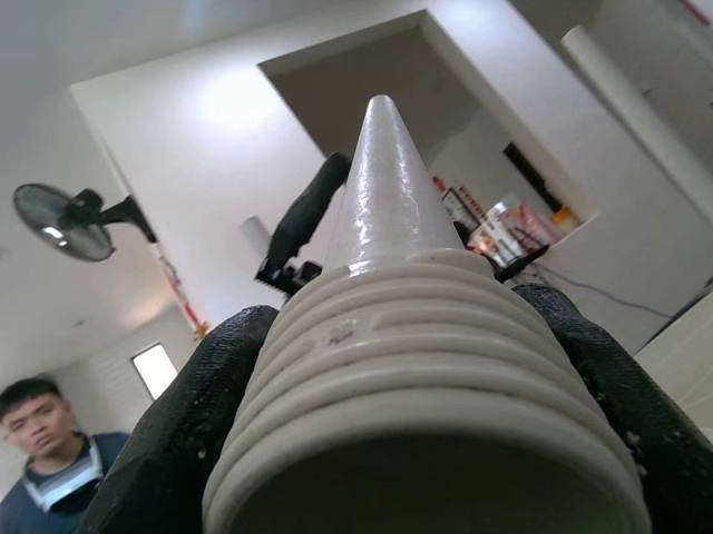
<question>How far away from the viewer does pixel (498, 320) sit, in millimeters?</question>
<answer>It's 61 millimeters away.</answer>
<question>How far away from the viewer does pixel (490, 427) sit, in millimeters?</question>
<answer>Roughly 54 millimeters.</answer>
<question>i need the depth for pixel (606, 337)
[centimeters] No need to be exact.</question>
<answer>It's 7 centimeters away.</answer>
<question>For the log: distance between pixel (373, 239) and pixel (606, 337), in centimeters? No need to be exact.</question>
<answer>I get 4 centimeters.</answer>
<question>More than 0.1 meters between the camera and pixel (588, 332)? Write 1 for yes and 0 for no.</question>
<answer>0</answer>
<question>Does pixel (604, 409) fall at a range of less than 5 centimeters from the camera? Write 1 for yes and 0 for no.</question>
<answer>0</answer>
